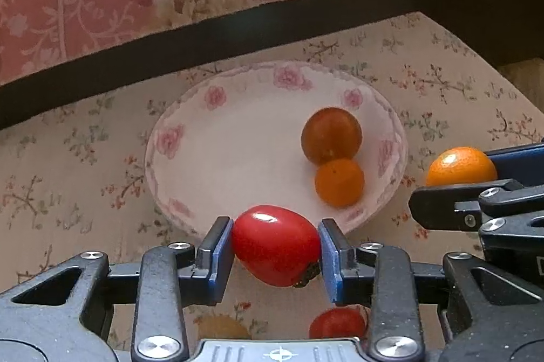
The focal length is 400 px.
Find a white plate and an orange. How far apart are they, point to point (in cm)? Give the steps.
White plate: pixel (222, 151), depth ~ 30.6 cm
Orange: pixel (339, 180), depth ~ 25.1 cm
Difference across the image ~ 8.3 cm
Depth difference = 30.6 - 25.1 = 5.5 cm
Straight-line distance = sqrt(difference across the image**2 + depth difference**2) = sqrt(8.3**2 + 5.5**2) = 10.0 cm
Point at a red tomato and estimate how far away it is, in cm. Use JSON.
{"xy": [276, 243], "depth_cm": 13.4}
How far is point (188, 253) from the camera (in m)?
0.109
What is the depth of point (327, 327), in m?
0.188
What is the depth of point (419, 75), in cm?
36.9
